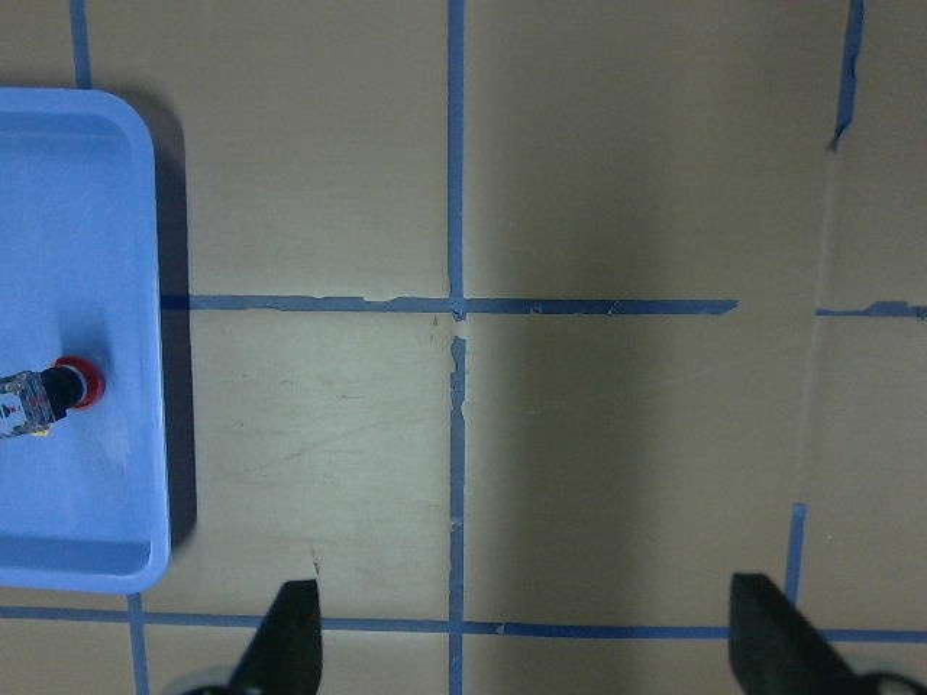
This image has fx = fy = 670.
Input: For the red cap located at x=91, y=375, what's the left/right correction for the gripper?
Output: Left: 27.0 centimeters
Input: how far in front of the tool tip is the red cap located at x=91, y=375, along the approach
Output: 30.2 centimeters
